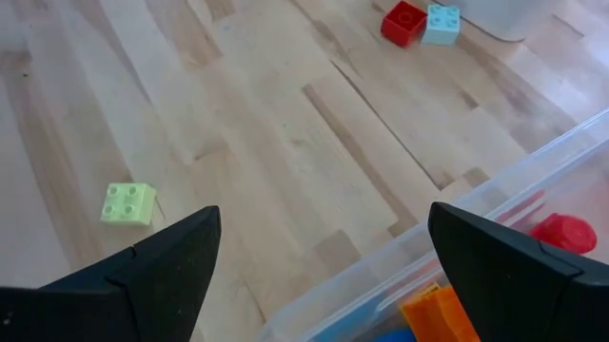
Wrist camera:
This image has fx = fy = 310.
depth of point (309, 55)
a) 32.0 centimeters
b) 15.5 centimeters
a) 32.0 centimeters
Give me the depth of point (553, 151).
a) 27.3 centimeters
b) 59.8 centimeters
a) 27.3 centimeters
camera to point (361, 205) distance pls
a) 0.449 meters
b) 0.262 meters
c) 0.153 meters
b) 0.262 meters
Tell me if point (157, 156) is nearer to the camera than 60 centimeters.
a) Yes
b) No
a) Yes
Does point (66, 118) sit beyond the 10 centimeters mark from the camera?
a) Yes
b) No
a) Yes
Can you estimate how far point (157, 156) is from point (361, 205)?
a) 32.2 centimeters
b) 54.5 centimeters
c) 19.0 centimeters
c) 19.0 centimeters
